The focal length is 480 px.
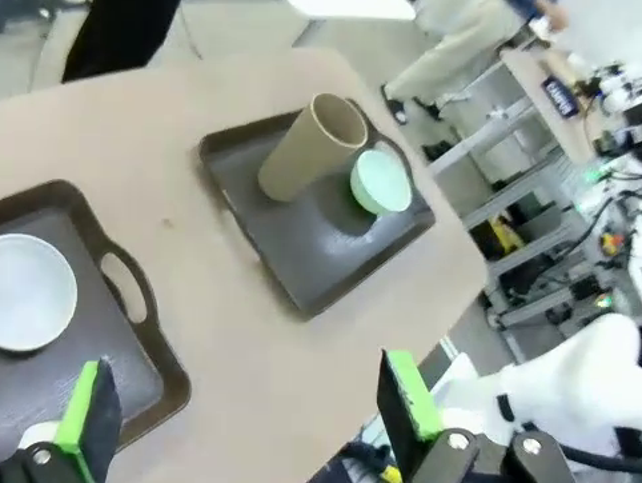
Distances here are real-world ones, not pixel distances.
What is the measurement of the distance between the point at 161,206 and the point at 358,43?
2683mm

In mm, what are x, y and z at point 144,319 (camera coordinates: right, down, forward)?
(-193, 87, 502)

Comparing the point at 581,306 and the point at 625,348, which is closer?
the point at 625,348

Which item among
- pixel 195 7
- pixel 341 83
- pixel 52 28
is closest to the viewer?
pixel 341 83

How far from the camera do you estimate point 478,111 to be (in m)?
3.61

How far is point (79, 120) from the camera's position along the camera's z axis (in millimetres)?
555

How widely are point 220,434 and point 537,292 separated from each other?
2254mm

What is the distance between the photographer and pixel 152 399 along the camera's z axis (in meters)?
0.47

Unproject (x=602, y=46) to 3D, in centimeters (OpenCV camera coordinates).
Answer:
(265.7, -177.6, 372.0)

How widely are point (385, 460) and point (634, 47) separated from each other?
14.717 ft

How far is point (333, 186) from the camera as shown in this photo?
2.563 feet

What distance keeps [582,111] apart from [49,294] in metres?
2.44

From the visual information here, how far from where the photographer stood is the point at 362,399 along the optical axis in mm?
638

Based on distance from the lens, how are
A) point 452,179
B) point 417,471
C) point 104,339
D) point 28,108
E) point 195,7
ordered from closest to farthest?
point 417,471
point 104,339
point 28,108
point 195,7
point 452,179

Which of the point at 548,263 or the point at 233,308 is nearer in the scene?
the point at 233,308

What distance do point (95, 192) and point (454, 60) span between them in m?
2.32

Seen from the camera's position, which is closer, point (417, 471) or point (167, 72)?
point (417, 471)

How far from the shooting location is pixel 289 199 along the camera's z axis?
69.2cm

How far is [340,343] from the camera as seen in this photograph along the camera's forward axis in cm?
65.7

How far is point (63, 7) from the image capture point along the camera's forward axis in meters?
1.62

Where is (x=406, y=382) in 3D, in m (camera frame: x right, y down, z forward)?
(0.023, 0.038, 0.125)

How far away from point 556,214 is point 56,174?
2642mm

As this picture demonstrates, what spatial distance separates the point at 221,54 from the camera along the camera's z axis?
2058mm
